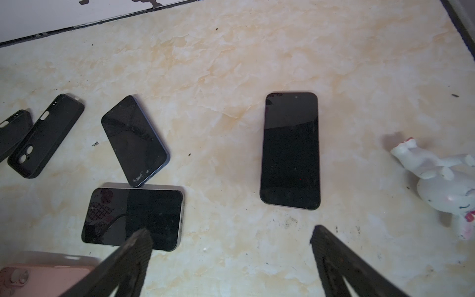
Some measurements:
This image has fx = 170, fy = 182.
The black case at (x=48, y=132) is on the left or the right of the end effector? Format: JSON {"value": "left"}
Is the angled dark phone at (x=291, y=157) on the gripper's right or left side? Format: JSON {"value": "right"}
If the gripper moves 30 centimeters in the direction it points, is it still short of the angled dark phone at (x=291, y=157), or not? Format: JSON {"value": false}
